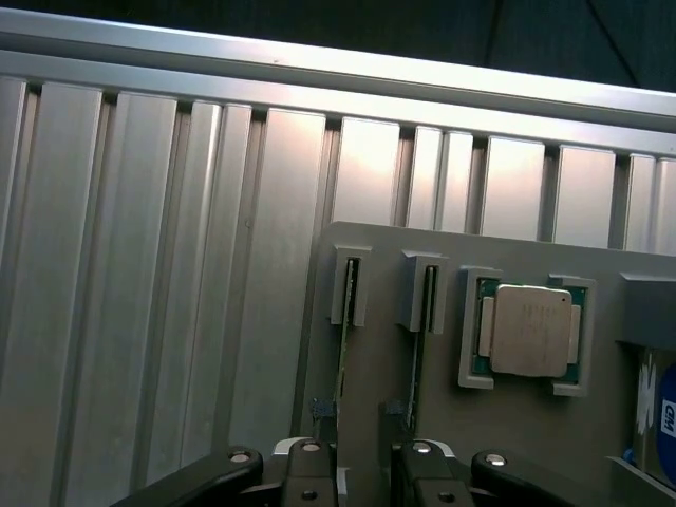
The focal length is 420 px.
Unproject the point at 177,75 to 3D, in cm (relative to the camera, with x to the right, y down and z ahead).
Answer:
(-8.4, -9.7, 21.9)

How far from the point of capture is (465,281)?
206 mm

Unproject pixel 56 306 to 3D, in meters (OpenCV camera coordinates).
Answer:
(-0.145, 0.025, 0.212)

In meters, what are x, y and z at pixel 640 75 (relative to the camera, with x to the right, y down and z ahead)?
(0.833, -0.502, 1.128)

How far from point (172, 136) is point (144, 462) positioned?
0.555ft

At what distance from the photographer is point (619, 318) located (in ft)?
0.70

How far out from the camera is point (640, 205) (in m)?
0.23

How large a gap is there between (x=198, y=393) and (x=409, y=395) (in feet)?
0.35

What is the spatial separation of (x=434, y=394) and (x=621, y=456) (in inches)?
4.08

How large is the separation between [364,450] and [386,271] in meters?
0.09

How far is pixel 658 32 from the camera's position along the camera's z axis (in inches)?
44.76

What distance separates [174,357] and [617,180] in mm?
257

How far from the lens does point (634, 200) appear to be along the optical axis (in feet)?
0.74

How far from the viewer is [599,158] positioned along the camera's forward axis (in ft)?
0.74

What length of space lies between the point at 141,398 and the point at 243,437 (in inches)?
2.22

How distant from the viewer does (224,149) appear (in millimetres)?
219

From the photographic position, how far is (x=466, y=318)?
20.2 cm

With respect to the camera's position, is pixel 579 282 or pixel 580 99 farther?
pixel 580 99

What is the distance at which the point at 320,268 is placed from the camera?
0.21 m
